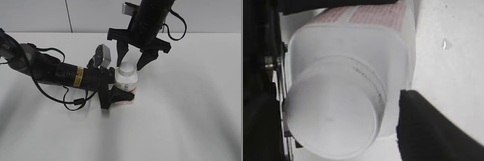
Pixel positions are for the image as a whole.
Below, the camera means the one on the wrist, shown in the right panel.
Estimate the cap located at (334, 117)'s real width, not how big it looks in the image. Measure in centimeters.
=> 3.4
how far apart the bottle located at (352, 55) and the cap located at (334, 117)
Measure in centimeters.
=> 2.4
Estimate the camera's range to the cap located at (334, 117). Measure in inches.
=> 4.3
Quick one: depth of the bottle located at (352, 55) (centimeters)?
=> 11.8
